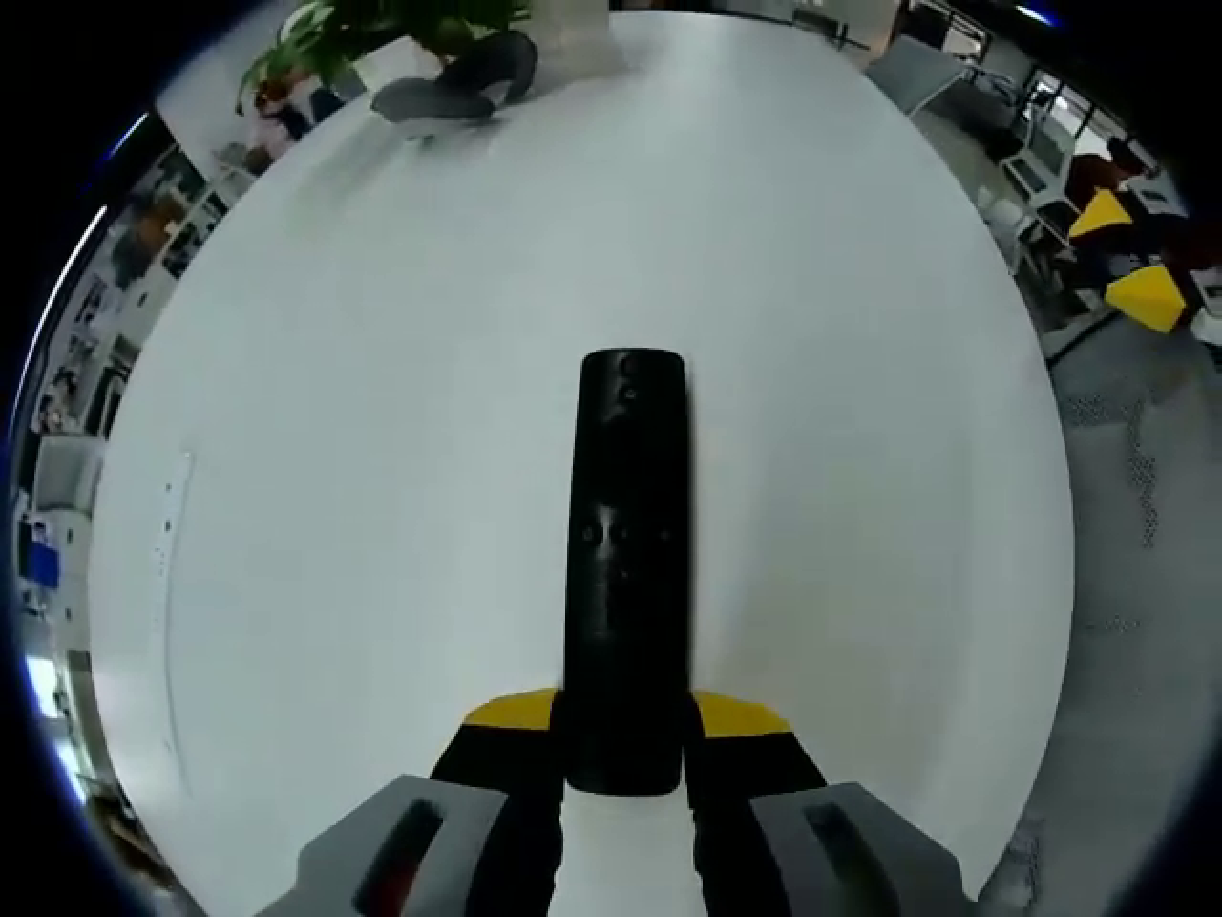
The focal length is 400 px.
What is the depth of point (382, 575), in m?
0.143
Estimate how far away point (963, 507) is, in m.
0.140
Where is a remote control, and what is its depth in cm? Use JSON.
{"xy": [629, 554], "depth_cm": 11.5}
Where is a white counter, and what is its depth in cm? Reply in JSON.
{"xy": [382, 478], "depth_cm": 15.4}
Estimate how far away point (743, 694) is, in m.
0.128
